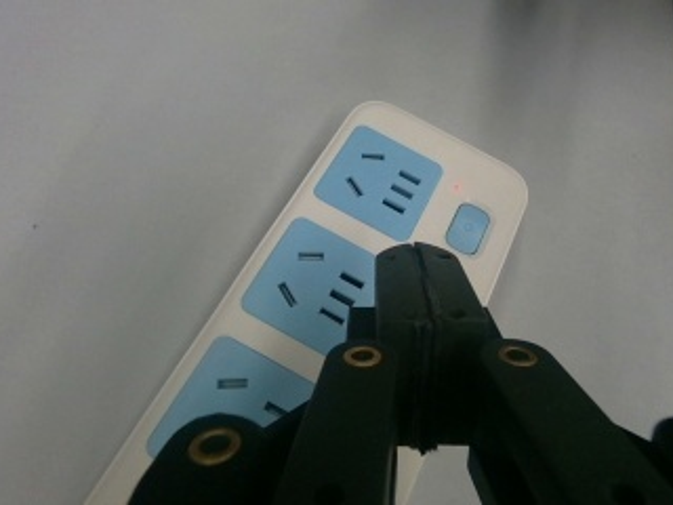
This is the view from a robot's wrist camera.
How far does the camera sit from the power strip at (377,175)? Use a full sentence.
The camera is separated from the power strip at (377,175) by 15.1 centimetres.
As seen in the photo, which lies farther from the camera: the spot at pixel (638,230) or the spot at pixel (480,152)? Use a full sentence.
In terms of distance to the camera, between the spot at pixel (638,230) and the spot at pixel (480,152) the larger belongs to the spot at pixel (638,230).
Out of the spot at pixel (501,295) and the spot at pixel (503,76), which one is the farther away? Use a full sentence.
Of the spot at pixel (501,295) and the spot at pixel (503,76), the one sitting further away is the spot at pixel (503,76).
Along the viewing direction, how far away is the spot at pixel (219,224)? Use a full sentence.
In this image, the depth of the spot at pixel (219,224) is roughly 17.2 centimetres.
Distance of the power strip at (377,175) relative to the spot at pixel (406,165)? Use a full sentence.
The distance of the spot at pixel (406,165) from the power strip at (377,175) is about 1.1 centimetres.
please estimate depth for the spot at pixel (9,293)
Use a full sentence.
The camera sees the spot at pixel (9,293) at a depth of 15.7 centimetres.
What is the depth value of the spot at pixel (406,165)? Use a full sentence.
From the lens, the spot at pixel (406,165) is about 15.4 centimetres away.
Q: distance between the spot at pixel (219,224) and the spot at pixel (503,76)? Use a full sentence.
As the crow flies, the spot at pixel (219,224) to the spot at pixel (503,76) is 14.9 centimetres.
